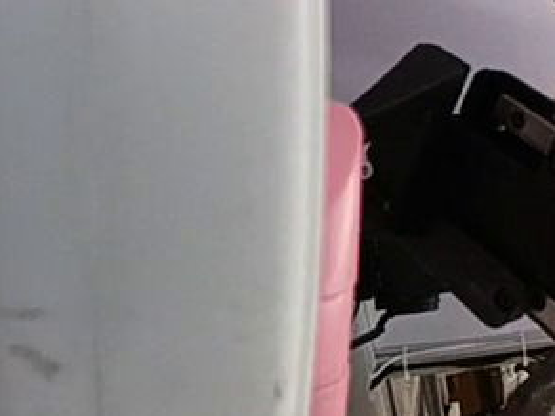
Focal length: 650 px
- depth at the point at (367, 31) (centimetres): 70.6
- sensor-to-point at (512, 344) distance (centimetres): 81.6
- measured depth of the point at (456, 233) (centimetres): 20.9
- measured depth of the point at (330, 392) (centimetres): 9.7
- the point at (393, 79) z-depth (centimetres): 18.6
- depth offset the point at (428, 63) relative to the point at (82, 35) (centimetres): 15.0
- 3D distance between the point at (456, 233) and the point at (393, 79) (centimetres): 5.6
